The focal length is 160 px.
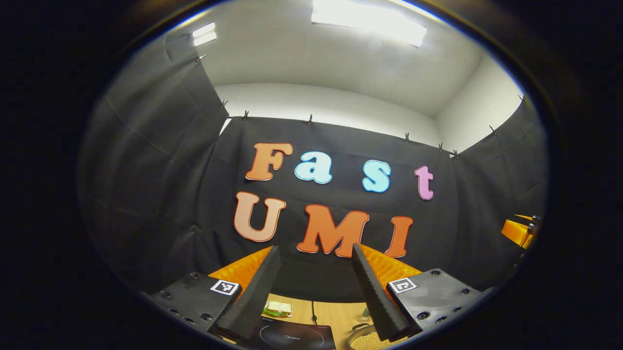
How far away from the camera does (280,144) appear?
3.377ft

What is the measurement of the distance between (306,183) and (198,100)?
1040mm

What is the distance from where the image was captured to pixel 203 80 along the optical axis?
744mm

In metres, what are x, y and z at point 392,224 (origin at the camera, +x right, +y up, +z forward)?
(0.453, -0.302, 0.740)

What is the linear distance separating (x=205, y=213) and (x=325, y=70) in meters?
2.456

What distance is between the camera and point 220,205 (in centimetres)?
86.4

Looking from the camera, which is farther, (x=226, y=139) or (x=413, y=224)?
(x=226, y=139)

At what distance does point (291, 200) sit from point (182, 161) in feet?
2.398

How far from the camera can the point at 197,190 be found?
0.817m

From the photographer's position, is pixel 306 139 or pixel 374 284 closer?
pixel 374 284

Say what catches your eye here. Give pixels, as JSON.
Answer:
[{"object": "pot", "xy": [369, 341]}, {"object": "small packet", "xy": [278, 308]}, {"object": "black induction cooktop", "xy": [292, 337]}]

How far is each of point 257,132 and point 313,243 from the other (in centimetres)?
96.7

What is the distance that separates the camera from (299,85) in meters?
2.065

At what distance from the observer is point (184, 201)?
696 mm

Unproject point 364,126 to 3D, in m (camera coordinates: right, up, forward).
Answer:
(0.722, 0.756, 1.873)

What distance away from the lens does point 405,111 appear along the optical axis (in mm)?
2034

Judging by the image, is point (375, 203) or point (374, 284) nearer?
point (374, 284)

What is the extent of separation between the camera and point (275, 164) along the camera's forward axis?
965mm
